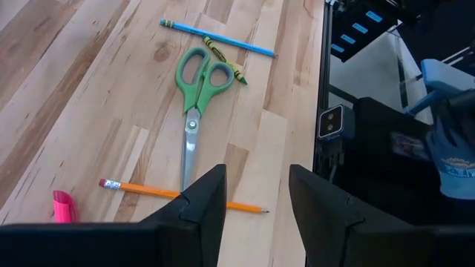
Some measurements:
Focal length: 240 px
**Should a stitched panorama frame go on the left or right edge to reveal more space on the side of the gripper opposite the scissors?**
Right.

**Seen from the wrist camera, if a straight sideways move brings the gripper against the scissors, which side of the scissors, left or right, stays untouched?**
Left.

